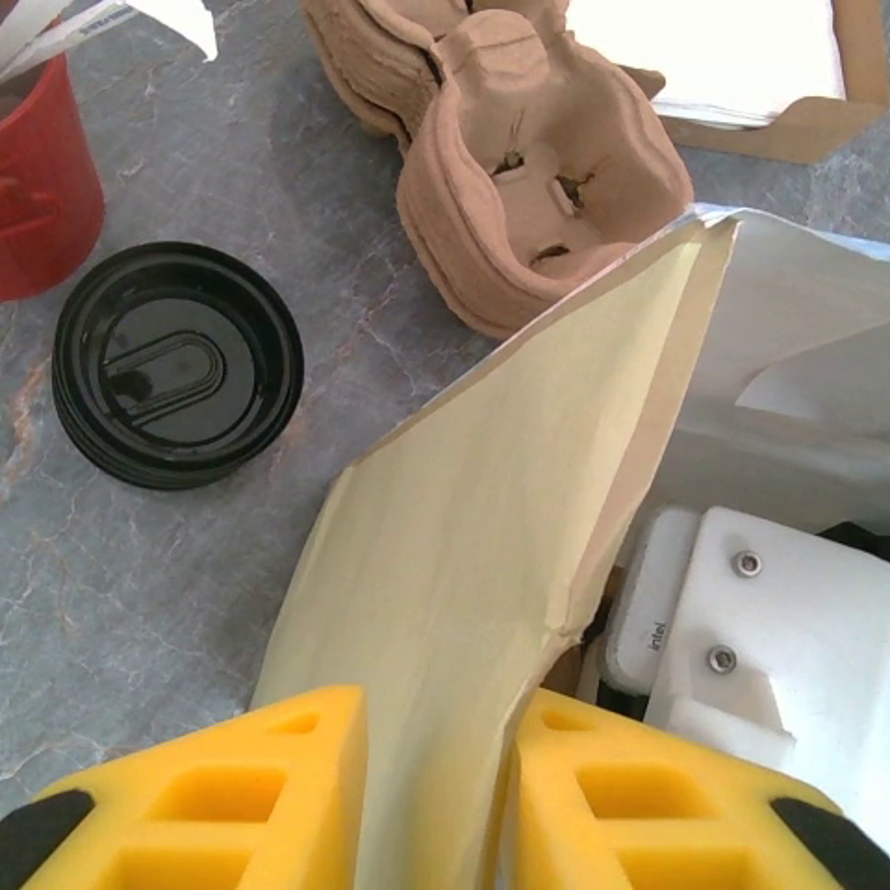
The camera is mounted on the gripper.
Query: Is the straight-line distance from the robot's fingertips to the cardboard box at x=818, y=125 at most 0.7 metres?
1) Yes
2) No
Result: 1
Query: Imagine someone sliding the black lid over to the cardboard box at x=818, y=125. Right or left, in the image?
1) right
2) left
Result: 1
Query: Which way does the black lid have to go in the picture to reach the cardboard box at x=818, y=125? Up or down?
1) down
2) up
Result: 2
